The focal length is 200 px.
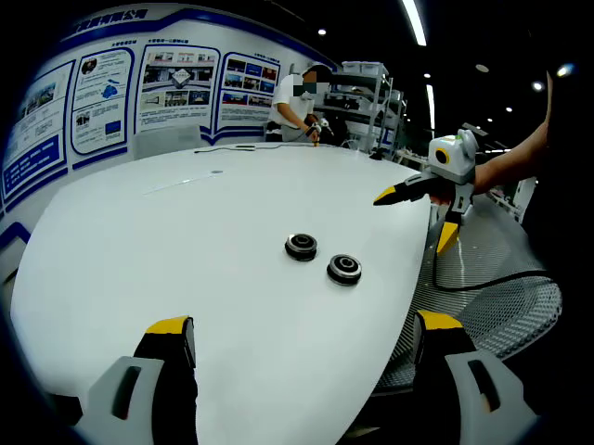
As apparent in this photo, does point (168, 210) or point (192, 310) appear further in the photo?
point (168, 210)

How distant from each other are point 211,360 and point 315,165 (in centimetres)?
79.8

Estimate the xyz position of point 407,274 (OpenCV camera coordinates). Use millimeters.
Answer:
(161, 71, 263)

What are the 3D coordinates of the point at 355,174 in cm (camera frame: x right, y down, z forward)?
(22.2, -22.0, 77.3)

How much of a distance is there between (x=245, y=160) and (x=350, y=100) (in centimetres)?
219.4

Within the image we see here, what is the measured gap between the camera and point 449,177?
0.239 m

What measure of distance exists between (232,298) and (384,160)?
1646 mm

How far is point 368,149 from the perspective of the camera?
2279 mm

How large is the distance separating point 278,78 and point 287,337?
10.361ft

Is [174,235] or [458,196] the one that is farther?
[174,235]

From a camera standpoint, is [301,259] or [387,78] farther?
[387,78]

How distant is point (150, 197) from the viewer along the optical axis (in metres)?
0.369

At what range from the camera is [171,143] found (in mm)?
844

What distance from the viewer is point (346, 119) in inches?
109.01

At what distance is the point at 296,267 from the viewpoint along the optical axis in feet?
0.830

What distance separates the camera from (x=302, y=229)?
339 mm

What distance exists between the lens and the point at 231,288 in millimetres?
205
